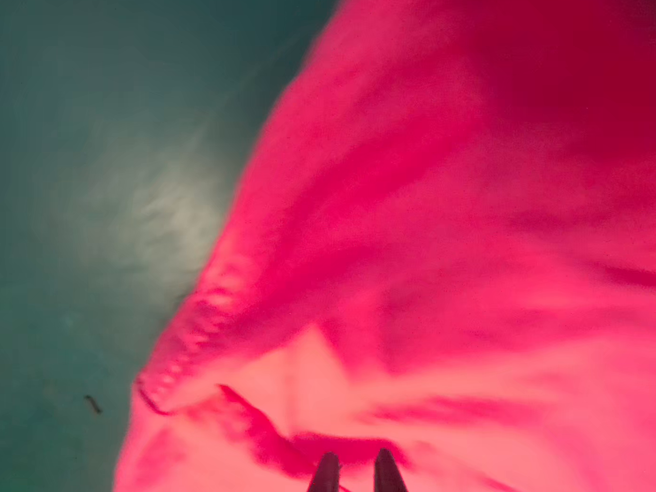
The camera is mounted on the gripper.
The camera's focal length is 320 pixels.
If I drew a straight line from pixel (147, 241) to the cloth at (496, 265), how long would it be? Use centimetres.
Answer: 10.7 cm
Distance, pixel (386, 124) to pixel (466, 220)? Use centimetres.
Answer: 3.5 cm
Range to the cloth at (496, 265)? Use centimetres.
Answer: 9.5 cm
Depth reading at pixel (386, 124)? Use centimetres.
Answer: 8.4 cm
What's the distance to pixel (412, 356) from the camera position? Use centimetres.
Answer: 10.3 cm
